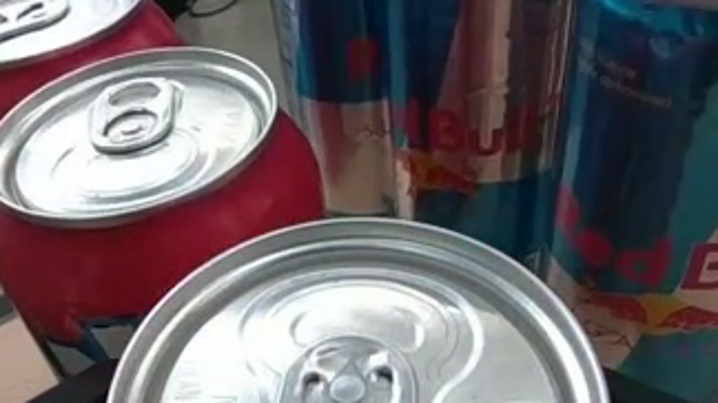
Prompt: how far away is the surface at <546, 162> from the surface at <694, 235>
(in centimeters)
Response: Close to 5.5 cm.

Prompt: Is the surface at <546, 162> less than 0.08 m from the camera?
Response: No

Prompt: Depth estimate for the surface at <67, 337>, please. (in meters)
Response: The surface at <67, 337> sits about 0.117 m away.

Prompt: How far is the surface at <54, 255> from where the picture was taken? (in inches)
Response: Its depth is about 4.4 in.

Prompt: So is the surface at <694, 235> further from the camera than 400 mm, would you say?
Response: No

